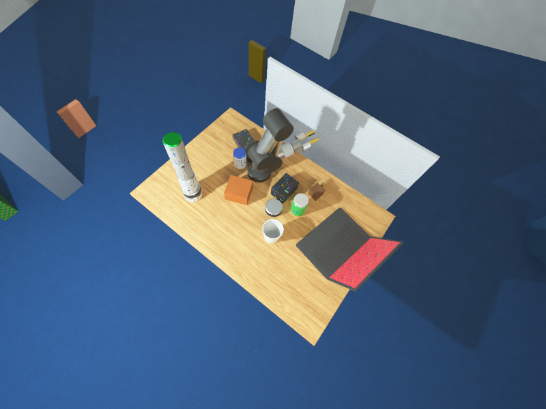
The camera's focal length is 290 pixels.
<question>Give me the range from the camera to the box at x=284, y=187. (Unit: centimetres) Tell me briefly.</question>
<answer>Close to 138 cm.</answer>
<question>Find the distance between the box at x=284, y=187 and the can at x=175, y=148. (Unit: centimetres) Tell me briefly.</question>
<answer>55 cm or so.</answer>
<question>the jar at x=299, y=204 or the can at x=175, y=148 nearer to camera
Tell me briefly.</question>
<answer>the can</answer>
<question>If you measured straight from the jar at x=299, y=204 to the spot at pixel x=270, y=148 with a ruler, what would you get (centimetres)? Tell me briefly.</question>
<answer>Close to 28 cm.</answer>
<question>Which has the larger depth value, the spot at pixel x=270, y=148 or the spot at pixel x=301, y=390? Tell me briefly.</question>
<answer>The spot at pixel x=301, y=390 is further.</answer>
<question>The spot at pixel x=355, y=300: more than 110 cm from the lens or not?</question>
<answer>yes</answer>
